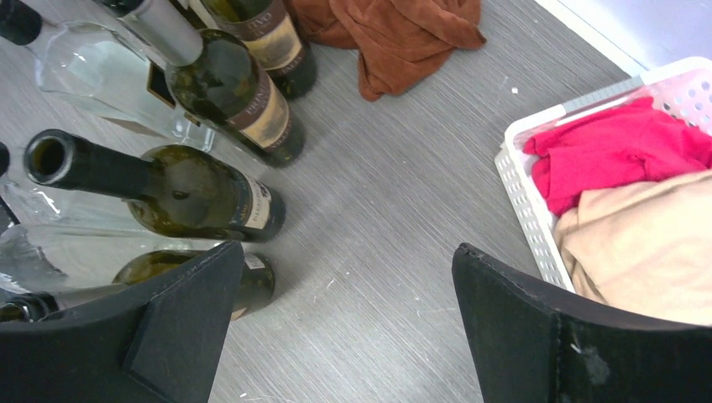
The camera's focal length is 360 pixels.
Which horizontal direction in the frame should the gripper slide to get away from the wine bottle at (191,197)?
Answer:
Right.
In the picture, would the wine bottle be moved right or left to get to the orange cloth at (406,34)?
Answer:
Right.
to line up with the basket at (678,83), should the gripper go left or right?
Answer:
Right.
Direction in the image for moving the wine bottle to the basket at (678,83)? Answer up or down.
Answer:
Up.
